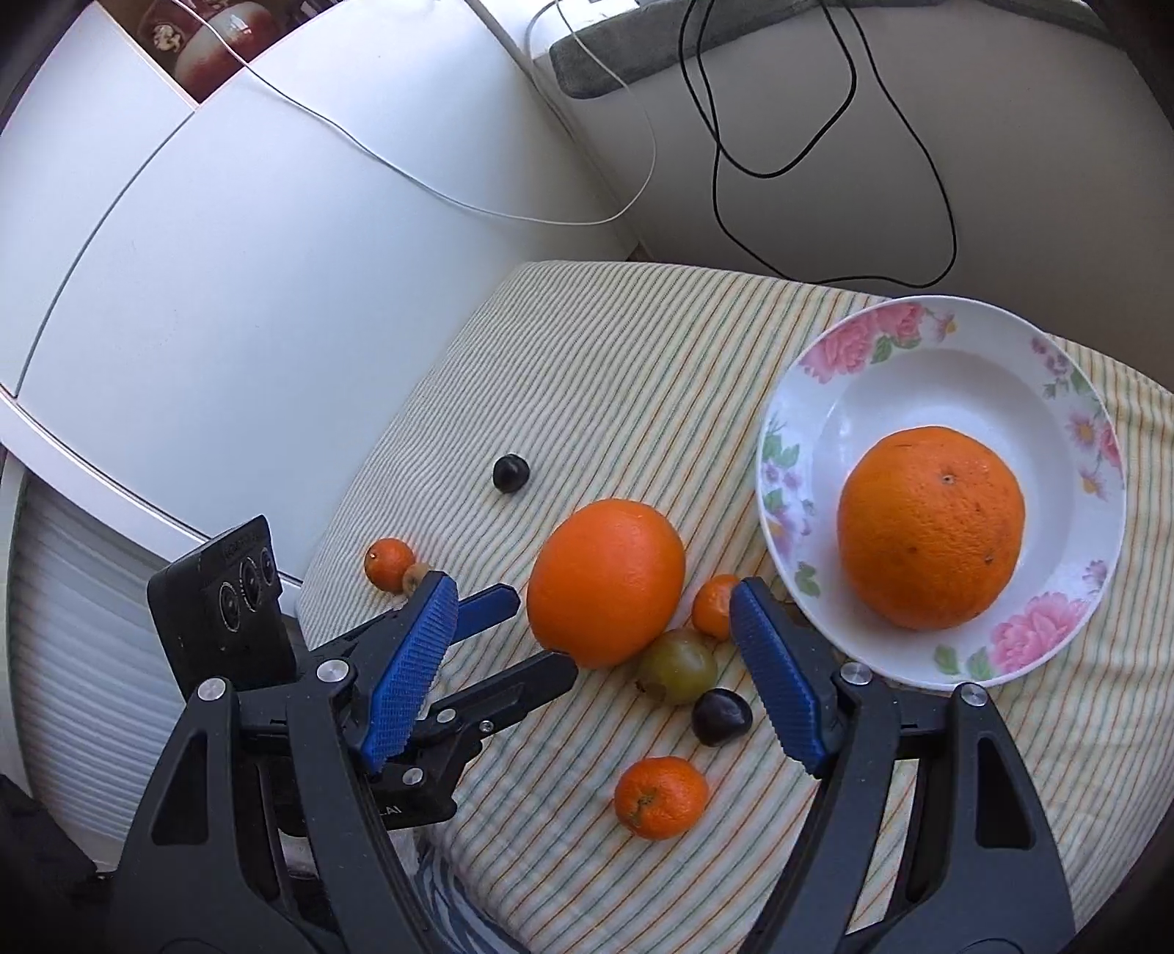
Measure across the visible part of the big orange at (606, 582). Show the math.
True span ~ 6.0 cm
Edges: (540, 550), (673, 614)
Span in the image = sqrt((673 - 540)**2 + (614 - 550)**2) = 148 px
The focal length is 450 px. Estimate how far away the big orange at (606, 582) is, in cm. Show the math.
Distance from the camera = focal length * true span / span in the image = 450 * 6.0 / 148 = 18.2 cm
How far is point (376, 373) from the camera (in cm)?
41.0
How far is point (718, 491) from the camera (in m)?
0.22
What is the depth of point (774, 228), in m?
0.42
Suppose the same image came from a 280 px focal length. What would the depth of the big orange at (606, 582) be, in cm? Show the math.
Distance from the camera = focal length * true span / span in the image = 280 * 6.0 / 148 = 11.4 cm
